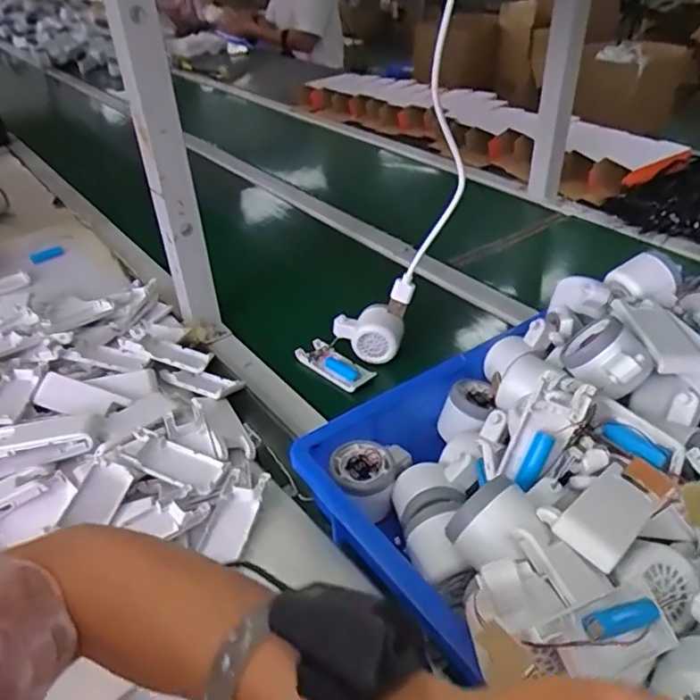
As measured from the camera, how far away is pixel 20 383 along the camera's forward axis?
62.9 cm

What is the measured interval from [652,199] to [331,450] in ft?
2.69

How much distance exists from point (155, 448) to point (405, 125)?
3.844 ft

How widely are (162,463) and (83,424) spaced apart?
0.09 meters

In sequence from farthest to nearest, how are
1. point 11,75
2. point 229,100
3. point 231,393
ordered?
point 11,75 → point 229,100 → point 231,393

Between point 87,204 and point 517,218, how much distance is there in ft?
2.63

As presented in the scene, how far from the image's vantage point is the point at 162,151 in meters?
0.88

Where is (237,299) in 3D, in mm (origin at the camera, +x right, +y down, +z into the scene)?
(-262, -117, 1378)

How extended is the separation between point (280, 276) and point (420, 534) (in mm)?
1018

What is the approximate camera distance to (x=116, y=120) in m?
1.83

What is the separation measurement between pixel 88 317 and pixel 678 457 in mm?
667

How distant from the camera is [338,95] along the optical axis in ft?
5.41

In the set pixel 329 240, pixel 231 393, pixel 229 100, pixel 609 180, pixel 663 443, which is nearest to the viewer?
pixel 663 443

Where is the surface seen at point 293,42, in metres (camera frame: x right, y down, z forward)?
(-0.250, -1.355, 2.617)

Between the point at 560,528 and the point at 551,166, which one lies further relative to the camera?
the point at 551,166

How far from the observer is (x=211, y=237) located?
138.9cm

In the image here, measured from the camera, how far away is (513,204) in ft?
3.71

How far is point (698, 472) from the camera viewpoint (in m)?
0.41

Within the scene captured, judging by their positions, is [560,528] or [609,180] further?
[609,180]

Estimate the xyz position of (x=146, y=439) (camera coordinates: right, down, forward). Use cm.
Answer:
(-19.5, 8.6, 57.1)

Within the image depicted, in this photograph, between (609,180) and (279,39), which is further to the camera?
(279,39)

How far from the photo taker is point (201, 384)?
68.0cm

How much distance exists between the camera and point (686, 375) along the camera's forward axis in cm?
49.0
